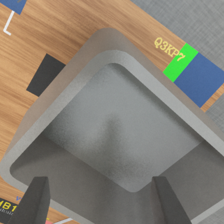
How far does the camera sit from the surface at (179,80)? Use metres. 0.217 metres.
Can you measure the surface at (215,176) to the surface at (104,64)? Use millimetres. 142 millimetres.
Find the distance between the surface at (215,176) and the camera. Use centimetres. 21.1 centimetres.
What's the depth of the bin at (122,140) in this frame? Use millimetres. 241 millimetres.
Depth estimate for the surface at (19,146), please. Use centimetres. 15.9 centimetres.
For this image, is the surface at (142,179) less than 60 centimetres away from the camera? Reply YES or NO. YES.
